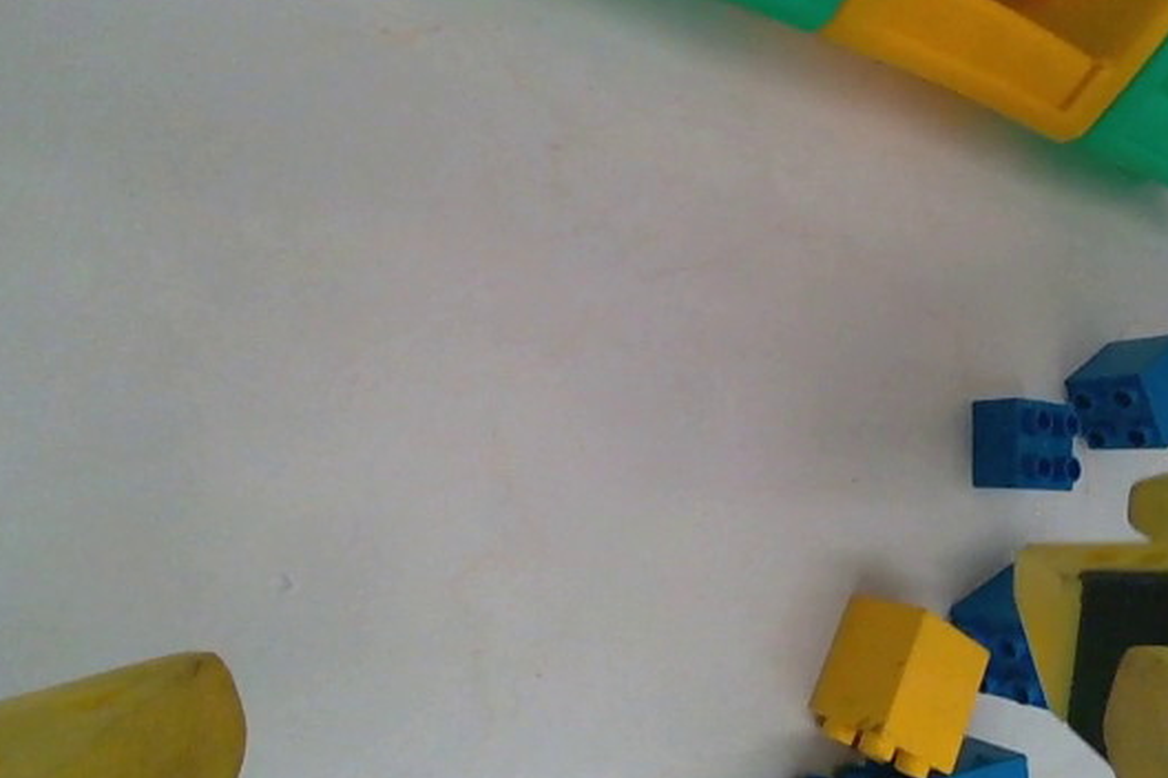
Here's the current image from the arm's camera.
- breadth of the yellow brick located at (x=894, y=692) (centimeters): 4
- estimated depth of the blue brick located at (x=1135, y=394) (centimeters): 32
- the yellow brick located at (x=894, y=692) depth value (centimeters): 24
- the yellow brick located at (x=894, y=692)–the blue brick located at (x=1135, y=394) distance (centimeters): 16
